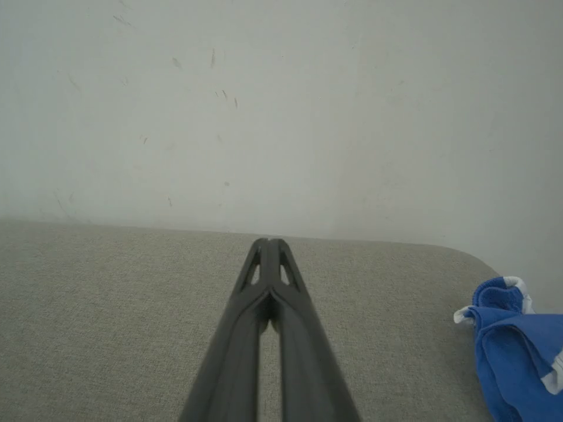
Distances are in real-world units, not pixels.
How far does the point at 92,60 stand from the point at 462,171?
0.660m

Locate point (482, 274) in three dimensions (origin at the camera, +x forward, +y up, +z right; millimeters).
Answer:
(415, -89, 281)

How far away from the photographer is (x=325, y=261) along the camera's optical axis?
408 millimetres

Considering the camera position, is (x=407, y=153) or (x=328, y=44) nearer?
(x=328, y=44)

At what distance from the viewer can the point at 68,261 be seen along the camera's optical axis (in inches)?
14.74

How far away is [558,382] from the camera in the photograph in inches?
8.11

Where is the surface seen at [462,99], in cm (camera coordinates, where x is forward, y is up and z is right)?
(46.1, 17.6, 28.3)

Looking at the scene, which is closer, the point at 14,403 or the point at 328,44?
the point at 14,403

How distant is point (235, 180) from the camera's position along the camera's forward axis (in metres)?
0.562

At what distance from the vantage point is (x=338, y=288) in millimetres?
354

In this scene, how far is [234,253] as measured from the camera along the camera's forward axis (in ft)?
1.357

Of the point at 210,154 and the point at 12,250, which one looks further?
the point at 210,154

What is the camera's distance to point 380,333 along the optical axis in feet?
0.967

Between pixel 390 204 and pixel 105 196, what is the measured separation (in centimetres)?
58.6

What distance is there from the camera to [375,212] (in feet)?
1.884

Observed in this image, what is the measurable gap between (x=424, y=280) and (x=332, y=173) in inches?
9.51

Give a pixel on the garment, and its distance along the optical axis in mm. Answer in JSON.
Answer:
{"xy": [531, 358], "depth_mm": 221}

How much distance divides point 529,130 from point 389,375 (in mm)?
468
